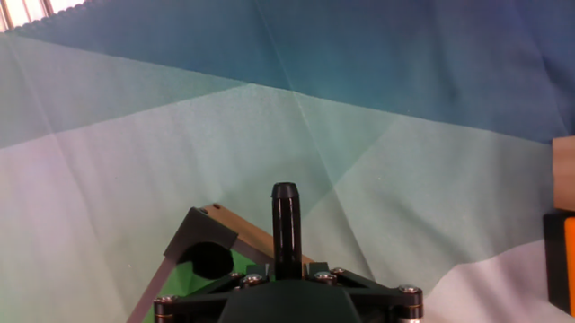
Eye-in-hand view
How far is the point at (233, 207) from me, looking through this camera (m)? Its depth is about 0.363 meters.
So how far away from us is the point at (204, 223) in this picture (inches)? It's about 11.4 inches away.
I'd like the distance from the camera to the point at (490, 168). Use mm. The point at (490, 168) sits about 351 millimeters away.
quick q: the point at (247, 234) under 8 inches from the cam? No.
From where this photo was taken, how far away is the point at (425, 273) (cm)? It's 35.3 centimeters away.
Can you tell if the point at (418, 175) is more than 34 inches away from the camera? No.
